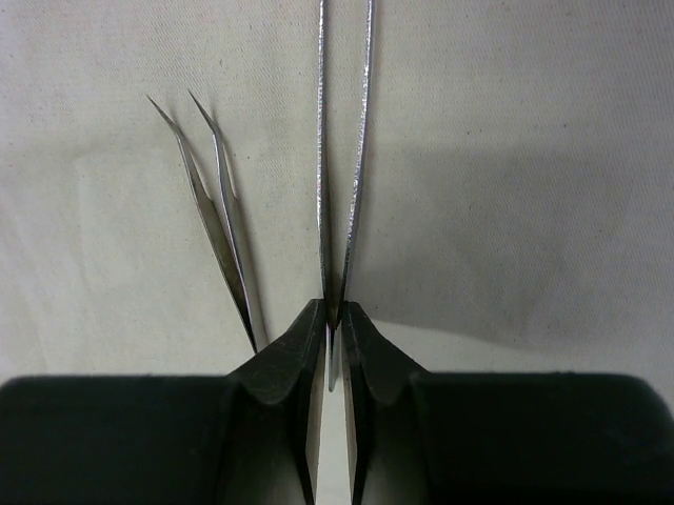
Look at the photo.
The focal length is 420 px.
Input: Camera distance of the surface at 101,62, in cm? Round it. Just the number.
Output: 13
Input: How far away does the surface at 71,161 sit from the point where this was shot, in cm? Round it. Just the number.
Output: 15
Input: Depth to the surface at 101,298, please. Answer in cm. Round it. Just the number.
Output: 18
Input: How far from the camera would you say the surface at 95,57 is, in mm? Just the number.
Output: 128
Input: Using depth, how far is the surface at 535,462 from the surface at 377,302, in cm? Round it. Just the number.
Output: 12
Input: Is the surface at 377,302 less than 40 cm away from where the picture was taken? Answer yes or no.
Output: Yes
